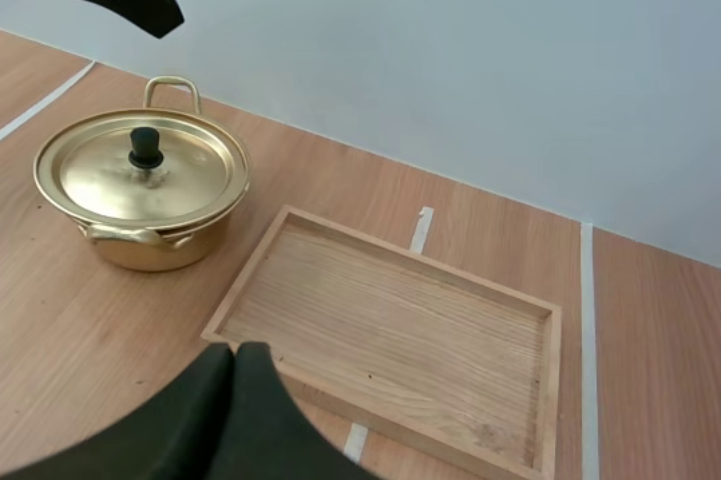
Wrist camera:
sensor-to-wooden tray distance (cm) = 42.5
physical length of the wooden tray (cm) = 26.0
distance camera to the lid (cm) = 41.9
